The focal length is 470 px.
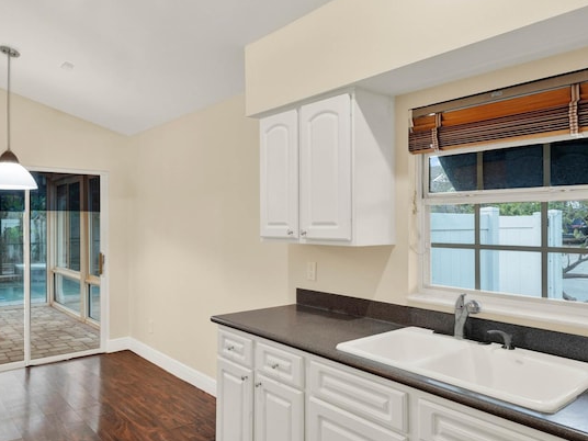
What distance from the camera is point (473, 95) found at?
222cm

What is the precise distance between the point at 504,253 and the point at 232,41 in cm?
199

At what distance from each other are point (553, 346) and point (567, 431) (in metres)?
0.72

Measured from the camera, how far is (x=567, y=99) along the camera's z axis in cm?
191

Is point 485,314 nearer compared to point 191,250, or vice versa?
point 485,314

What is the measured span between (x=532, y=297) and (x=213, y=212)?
2576mm

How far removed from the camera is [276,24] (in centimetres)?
266

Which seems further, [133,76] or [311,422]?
[133,76]

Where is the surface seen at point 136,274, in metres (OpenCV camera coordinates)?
(-1.79, 0.62, 5.29)

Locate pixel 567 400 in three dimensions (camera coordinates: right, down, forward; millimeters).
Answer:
(821, 542, 1418)

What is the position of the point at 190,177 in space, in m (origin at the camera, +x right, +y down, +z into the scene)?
(-0.95, -0.40, 4.28)

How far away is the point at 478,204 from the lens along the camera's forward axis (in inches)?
92.9

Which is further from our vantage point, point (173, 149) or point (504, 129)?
point (173, 149)

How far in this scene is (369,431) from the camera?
5.93ft

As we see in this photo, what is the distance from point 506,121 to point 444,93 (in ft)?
1.16

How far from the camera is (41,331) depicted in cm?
488

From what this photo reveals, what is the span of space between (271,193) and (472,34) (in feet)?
4.54

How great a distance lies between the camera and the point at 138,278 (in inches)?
206

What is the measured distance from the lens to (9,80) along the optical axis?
4.18 metres

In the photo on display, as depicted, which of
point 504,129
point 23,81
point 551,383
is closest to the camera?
point 551,383

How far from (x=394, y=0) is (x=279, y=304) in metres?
2.05

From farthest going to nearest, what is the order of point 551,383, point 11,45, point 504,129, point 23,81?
1. point 23,81
2. point 11,45
3. point 504,129
4. point 551,383

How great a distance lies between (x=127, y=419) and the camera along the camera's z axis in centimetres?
345
